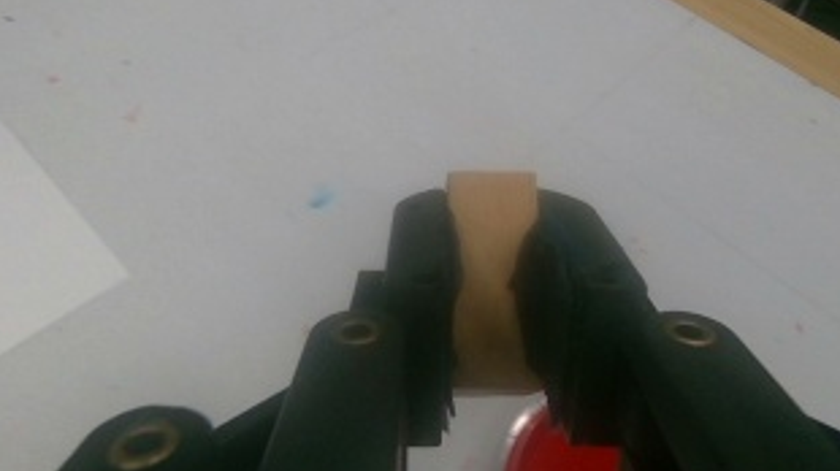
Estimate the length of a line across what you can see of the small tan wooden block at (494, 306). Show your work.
Actual span ≈ 3.7 cm
Endpoints: (492, 173), (496, 390)
Span in pixels = sqrt((496 - 492)^2 + (390 - 173)^2) = 217 px
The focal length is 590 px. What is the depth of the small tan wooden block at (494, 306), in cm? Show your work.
Depth = focal length * actual span / span in pixels = 590 * 3.7 / 217 = 10.1 cm
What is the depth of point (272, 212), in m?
0.239
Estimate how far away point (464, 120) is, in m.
0.285
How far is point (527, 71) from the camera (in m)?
0.311
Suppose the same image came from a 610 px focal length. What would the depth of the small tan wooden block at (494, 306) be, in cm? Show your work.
Depth = focal length * actual span / span in pixels = 610 * 3.7 / 217 = 10.4 cm
